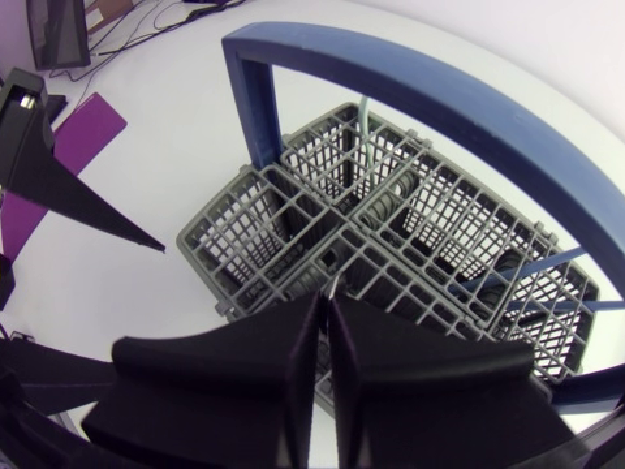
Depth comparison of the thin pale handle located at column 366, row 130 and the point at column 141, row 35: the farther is the point at column 141, row 35.
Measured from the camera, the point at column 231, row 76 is 10.9 cm away.
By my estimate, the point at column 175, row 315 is 25.6 cm from the camera.
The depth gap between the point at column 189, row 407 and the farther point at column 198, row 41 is 47.1 cm.
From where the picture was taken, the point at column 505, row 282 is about 12.0 cm away.
